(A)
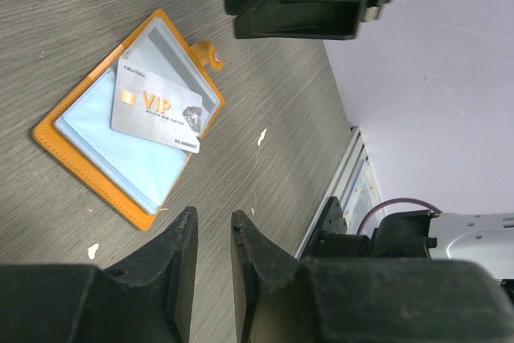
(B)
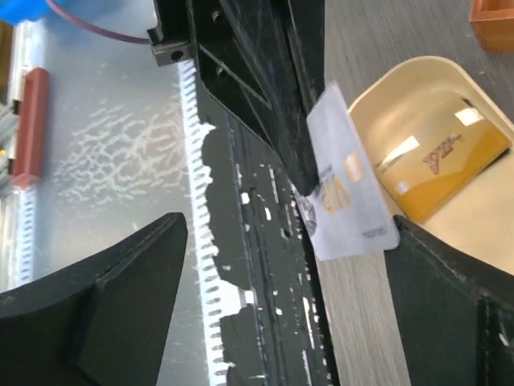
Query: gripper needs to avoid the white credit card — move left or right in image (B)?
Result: Left
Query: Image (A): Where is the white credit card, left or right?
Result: Left
